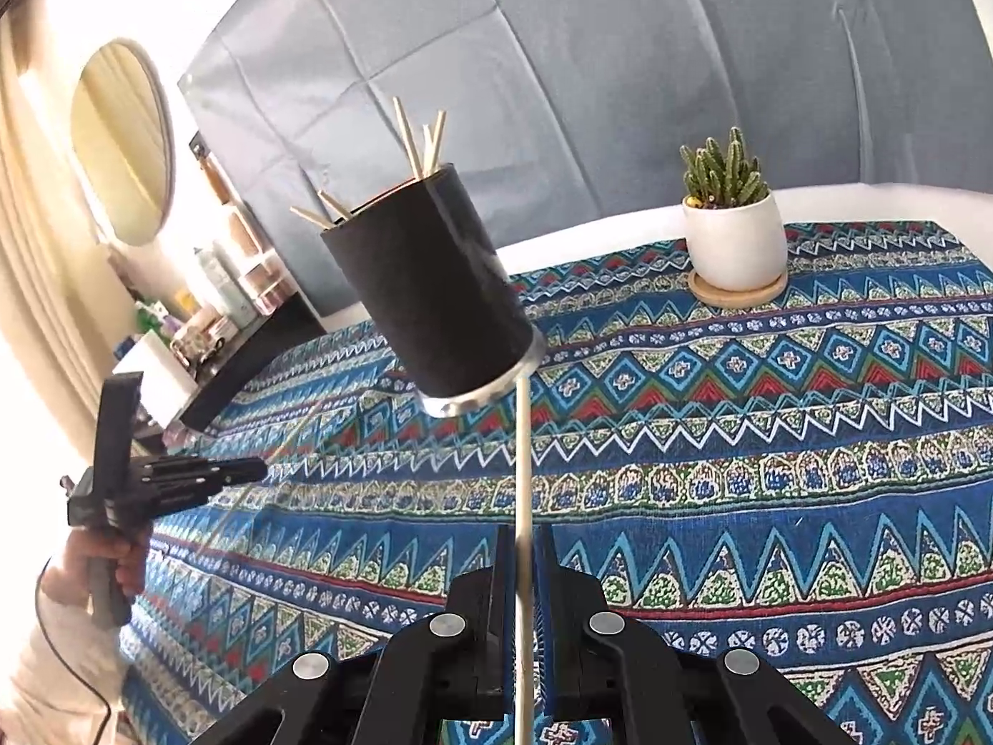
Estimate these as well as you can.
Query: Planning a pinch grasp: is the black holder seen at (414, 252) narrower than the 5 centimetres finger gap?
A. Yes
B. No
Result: B
